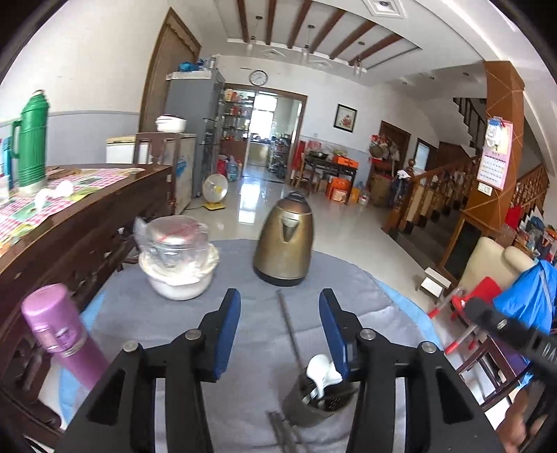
[INFO] farther item, the chopstick at x=290, y=330 vs the spot at x=241, y=207: spot at x=241, y=207
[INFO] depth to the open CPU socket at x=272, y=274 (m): Not in view.
[INFO] the white spoon at x=321, y=369 → the spot at x=423, y=251 length (m): 2.6
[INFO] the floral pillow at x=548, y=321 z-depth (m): Not in the image.
